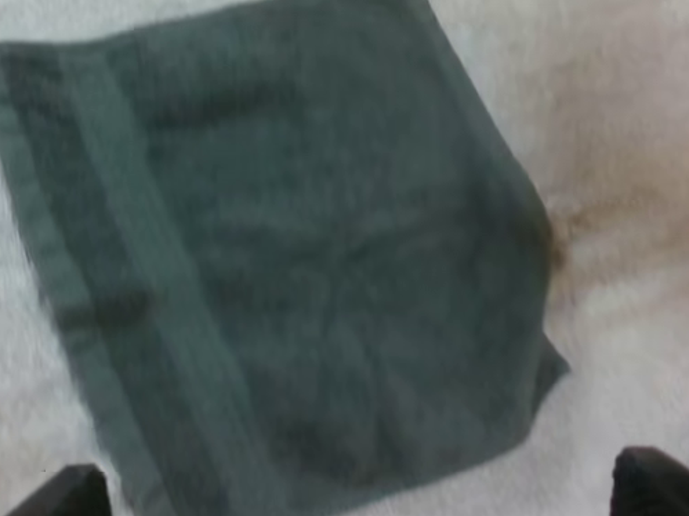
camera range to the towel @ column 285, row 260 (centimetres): 44.8
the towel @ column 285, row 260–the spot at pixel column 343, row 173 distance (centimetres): 6.6
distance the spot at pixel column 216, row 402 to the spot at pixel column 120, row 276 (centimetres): 7.8
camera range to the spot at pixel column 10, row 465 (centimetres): 37.1
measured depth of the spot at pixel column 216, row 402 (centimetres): 41.3
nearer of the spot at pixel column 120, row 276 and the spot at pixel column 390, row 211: spot at pixel column 120, row 276
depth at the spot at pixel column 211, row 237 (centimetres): 43.8
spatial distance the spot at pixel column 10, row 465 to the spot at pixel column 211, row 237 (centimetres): 14.6
